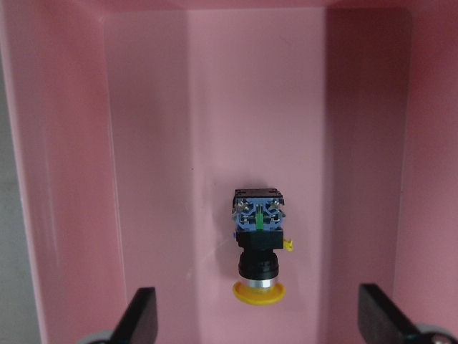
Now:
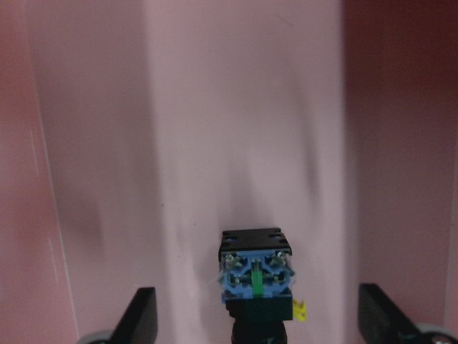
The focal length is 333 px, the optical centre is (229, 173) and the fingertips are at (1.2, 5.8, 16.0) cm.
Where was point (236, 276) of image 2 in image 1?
[245, 216]
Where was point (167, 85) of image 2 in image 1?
[201, 83]
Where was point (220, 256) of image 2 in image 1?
[234, 202]
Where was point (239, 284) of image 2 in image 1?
[246, 222]
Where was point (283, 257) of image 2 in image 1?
[278, 205]
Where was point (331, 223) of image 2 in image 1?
[313, 186]
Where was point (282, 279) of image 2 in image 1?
[277, 219]
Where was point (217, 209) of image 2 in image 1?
[232, 174]
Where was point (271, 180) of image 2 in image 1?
[271, 154]
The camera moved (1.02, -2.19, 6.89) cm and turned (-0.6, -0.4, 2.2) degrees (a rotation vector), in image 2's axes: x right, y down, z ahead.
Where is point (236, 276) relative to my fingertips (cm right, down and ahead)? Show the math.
Same point in image 1: (245, 216)
Lens distortion: small
Without the rotation = (245, 216) rotated by (0.6, 0.4, -2.2) degrees = (249, 212)
Parallax in y = 212 − 276 = -64 px
Pixels from centre = 212 − 173 = 39 px
Depth = (focal length × move down − pixels from centre × move ahead) ÷ parallax = (333 × (-2.19) − 39 × 6.89) ÷ (-64) = (-729.27 − 268.71) ÷ (-64) = -997.98 ÷ (-64) = 15.6 cm
Right of the camera = (x − centre x) × depth ÷ focal length = (236 − 229) × 15.6 ÷ 333 = 0.3 cm
Down from the camera = (y − centre y) × depth ÷ focal length = (276 − 173) × 15.6 ÷ 333 = 4.8 cm
Offset = (right, down, depth) − fingertips = (0.3, 4.8, 15.6) − (1.2, 5.8, 16.0) = (-0.9, -1.0, -0.4) cm
Between the fingers? yes
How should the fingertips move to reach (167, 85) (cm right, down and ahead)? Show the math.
Same point in image 1: (201, 83)
Lens distortion: small
Without the rotation = (201, 83) rotated by (0.6, 0.4, -2.2) degrees = (200, 80)
Parallax in x = 200 − 167 = 33 px
Pixels from centre = 200 − 229 = -29 px
Depth = (focal length × move right − pixels from centre × move ahead) ÷ parallax = (333 × 1.02 − (-29) × 6.89) ÷ 33 = (339.66 − (-199.81)) ÷ 33 = 539.47 ÷ 33 = 16.3 cm
Right of the camera = (x − centre x) × depth ÷ focal length = (167 − 229) × 16.3 ÷ 333 = -3.0 cm
Down from the camera = (y − centre y) × depth ÷ focal length = (85 − 173) × 16.3 ÷ 333 = -4.3 cm
Offset = (right, down, depth) − fingertips = (-3.0, -4.3, 16.3) − (1.2, 5.8, 16.0) = (-4.2, -10.1, 0.3) cm
Between the fingers? no
